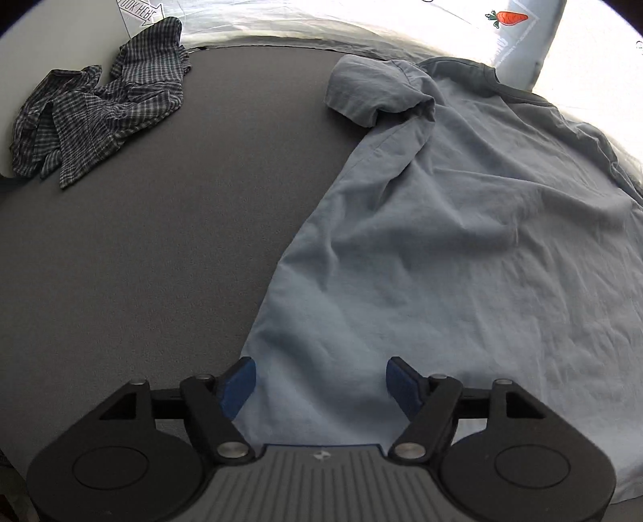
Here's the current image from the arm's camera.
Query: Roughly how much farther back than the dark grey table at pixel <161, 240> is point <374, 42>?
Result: About 19.9 cm.
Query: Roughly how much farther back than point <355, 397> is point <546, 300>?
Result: About 3.0 cm.
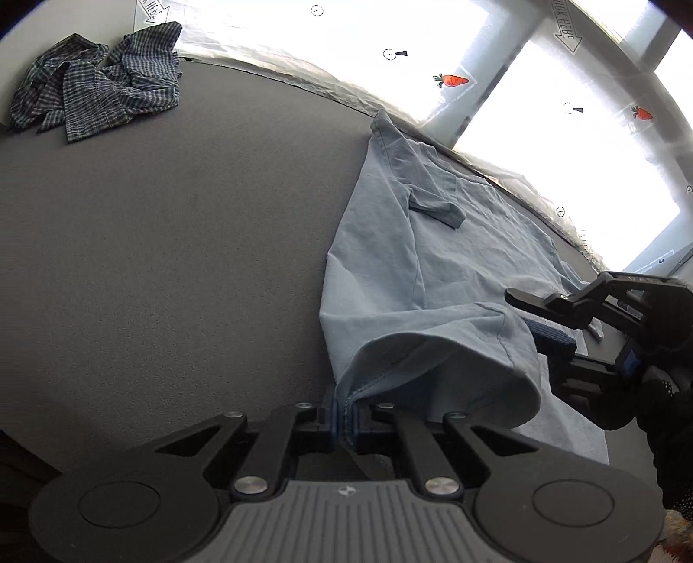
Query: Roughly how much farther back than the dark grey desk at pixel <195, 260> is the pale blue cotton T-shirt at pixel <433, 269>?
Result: About 10.1 cm.
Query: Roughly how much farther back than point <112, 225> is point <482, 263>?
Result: About 19.0 cm.
